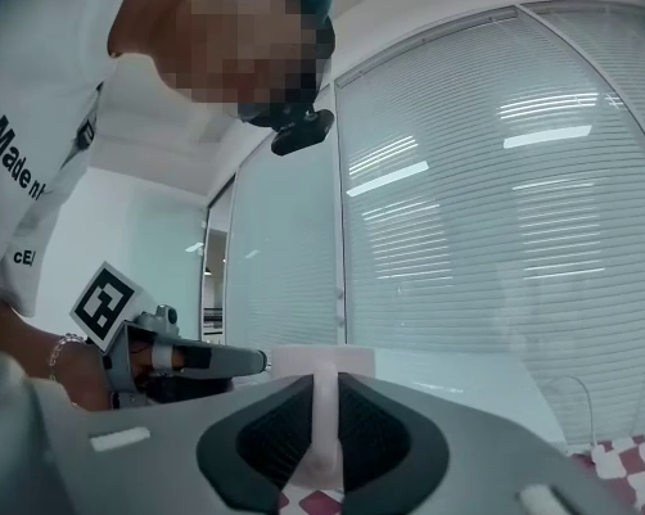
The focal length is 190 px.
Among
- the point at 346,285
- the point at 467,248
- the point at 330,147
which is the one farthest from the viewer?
the point at 330,147

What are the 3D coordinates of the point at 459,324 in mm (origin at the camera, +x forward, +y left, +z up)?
(420, -360, -167)

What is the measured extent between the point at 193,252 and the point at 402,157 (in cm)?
269.6

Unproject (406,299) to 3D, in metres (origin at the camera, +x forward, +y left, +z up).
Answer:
(0.535, -0.250, -0.123)

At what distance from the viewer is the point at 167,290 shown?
209.4 cm

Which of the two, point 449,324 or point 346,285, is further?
point 346,285

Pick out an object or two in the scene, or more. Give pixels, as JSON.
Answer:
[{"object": "cup", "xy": [320, 358]}]

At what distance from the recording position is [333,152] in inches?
34.68

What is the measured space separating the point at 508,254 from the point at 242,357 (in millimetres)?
597

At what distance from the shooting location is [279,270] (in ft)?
3.335

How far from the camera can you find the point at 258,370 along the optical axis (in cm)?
17.7

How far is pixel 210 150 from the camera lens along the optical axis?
9.213ft

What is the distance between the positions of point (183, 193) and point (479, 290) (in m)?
3.258

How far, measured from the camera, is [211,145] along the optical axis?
110.98 inches

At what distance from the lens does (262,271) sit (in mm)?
1145

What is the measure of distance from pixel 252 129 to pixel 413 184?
194.6 centimetres

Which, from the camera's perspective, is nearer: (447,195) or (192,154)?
(447,195)

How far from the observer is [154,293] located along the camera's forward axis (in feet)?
6.500
